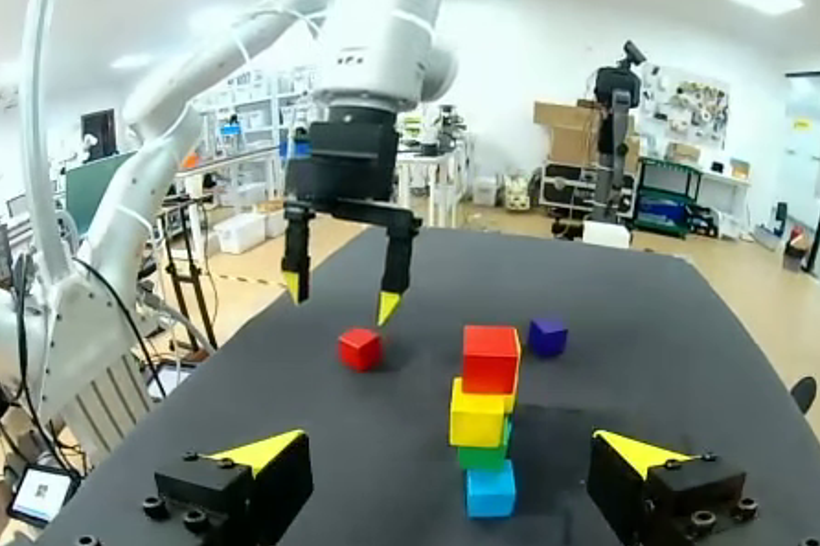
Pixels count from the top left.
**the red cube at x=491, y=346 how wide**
1.2 inches

